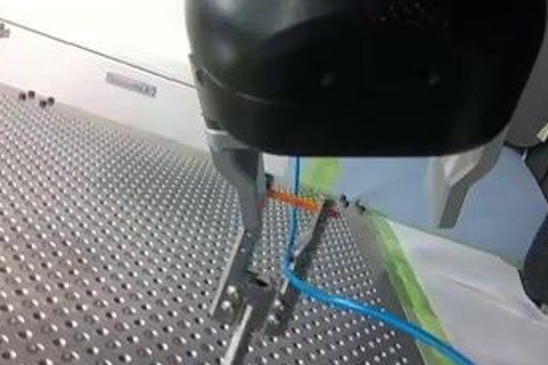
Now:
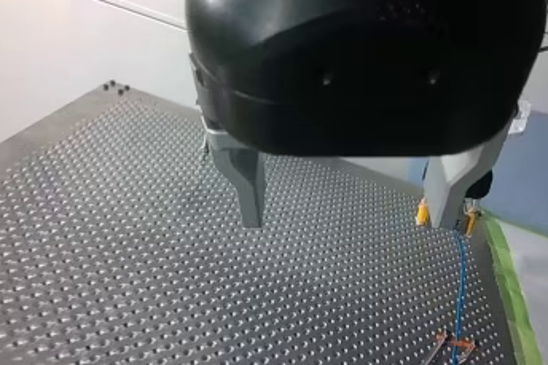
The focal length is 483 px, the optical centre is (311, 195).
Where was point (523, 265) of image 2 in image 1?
[415, 255]
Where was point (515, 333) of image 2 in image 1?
[414, 320]
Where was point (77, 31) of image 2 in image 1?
out of view
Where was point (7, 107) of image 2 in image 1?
out of view
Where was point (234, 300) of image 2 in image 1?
out of view
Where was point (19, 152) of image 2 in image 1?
out of view
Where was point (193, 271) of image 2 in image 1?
out of view
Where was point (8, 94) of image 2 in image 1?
out of view
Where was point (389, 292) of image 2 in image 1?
hidden
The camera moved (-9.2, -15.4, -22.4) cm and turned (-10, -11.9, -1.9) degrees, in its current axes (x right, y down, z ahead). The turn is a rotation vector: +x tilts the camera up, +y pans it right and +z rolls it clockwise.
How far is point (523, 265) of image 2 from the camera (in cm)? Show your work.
Same point in image 1: (415, 255)
Lens distortion: small
Without the rotation = (415, 255) rotated by (10, 11.9, 1.9) degrees = (525, 177)
Disparity in y = 177 - 265 = -88 px
Pixels from centre = 177 - 195 = -18 px
Depth = (focal length · move down - pixels from centre · move ahead) / disparity = (483 · (-15.4) - (-18) · (-22.4)) / (-88) = (-7438.2 - 403.2) / (-88) = -7841.4 / (-88) = 89.1 cm
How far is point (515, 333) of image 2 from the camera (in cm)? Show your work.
Same point in image 1: (414, 320)
Lens distortion: small
Without the rotation = (414, 320) rotated by (10, 11.9, 1.9) degrees = (517, 243)
Disparity in y = 243 - 333 = -90 px
Pixels from centre = 243 - 195 = 48 px
Depth = (focal length · move down - pixels from centre · move ahead) / disparity = (483 · (-15.4) - 48 · (-22.4)) / (-90) = (-7438.2 - (-1075.2)) / (-90) = -6363 / (-90) = 70.7 cm
